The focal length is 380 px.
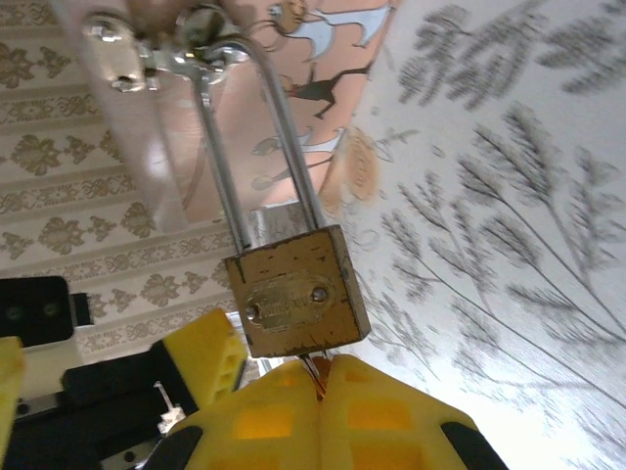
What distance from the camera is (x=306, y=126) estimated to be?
0.139 metres

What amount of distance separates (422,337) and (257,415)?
0.083m

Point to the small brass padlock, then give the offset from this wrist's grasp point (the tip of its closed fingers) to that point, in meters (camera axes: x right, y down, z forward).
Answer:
[298,291], offset (-0.005, -0.023, -0.011)

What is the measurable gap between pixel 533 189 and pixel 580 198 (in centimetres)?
1.0

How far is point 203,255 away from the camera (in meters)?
0.759

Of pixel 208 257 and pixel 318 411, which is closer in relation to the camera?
pixel 318 411

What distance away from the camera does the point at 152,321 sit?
748 millimetres

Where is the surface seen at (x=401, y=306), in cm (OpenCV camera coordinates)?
(3.3, 2.8, 14.8)

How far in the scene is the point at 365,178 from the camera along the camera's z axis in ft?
0.502

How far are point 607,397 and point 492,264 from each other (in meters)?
0.035

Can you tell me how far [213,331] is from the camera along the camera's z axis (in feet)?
0.724

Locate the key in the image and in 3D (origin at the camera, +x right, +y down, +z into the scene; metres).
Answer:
(315, 368), at (0.000, 0.030, 0.085)

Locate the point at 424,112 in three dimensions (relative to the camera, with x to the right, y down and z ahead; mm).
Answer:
(31, -35, 108)

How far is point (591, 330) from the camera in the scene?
0.246 ft

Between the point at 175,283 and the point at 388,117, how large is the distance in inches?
27.78

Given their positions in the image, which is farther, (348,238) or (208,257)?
(208,257)

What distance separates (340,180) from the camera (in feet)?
0.580

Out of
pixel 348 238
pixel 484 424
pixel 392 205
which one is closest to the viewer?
pixel 484 424

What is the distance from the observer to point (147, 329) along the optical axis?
74.8cm
